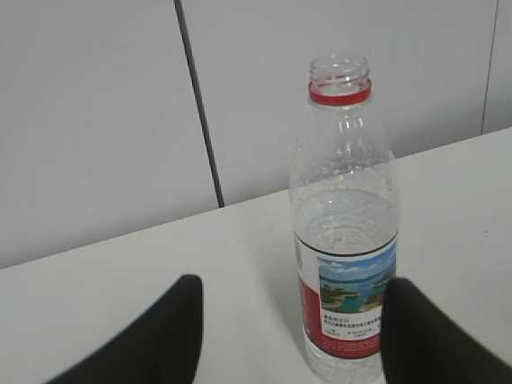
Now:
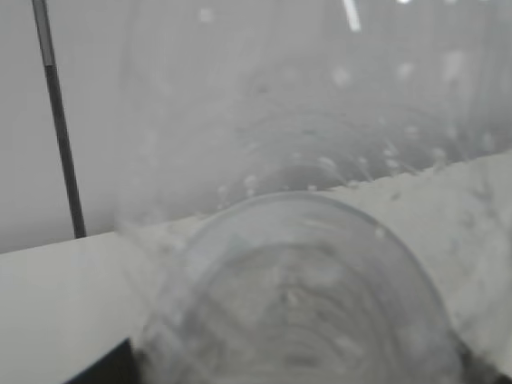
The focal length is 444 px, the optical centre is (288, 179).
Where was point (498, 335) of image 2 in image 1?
[466, 248]
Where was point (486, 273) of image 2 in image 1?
[466, 215]
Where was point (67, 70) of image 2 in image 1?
[207, 120]
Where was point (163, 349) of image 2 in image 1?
on the gripper
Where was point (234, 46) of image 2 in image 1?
[298, 89]
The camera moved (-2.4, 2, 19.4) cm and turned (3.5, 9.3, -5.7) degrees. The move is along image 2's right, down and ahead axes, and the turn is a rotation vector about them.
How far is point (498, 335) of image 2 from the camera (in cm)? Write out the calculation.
Match in image 1: (466, 248)
Lens distortion: small
Corrected for the turn = (466, 248) rotated by (-3.5, -9.3, 5.7) degrees = (380, 285)
Parallax in x = 380 - 498 = -118 px
Pixels from centre = 380 - 288 = 92 px
Depth = (focal length * move right - pixels from centre * move ahead) / parallax = (444 * (-2.4) - 92 * 19.4) / (-118) = (-1065.6 - 1784.8) / (-118) = -2850.4 / (-118) = 24.2 cm
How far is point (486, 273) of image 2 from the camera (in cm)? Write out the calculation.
Match in image 1: (466, 215)
Lens distortion: small
Corrected for the turn = (466, 215) rotated by (-3.5, -9.3, 5.7) degrees = (382, 253)
Parallax in x = 382 - 486 = -104 px
Pixels from centre = 382 - 288 = 94 px
Depth = (focal length * move right - pixels from centre * move ahead) / parallax = (444 * (-2.4) - 94 * 19.4) / (-104) = (-1065.6 - 1823.6) / (-104) = -2889.2 / (-104) = 27.8 cm
